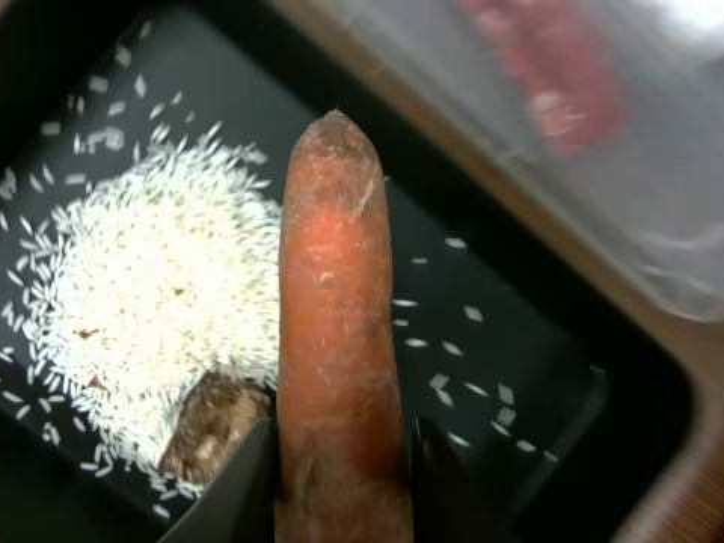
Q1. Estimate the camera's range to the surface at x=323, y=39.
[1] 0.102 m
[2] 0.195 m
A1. [2] 0.195 m

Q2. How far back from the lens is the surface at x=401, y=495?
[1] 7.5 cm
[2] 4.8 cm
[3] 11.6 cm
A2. [1] 7.5 cm

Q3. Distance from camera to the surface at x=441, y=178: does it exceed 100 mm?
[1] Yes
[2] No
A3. [1] Yes

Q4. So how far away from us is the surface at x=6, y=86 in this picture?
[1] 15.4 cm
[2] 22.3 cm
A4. [1] 15.4 cm

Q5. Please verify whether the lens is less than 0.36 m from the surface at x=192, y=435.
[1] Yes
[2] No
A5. [1] Yes

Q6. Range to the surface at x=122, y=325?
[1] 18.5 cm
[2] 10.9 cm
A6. [1] 18.5 cm

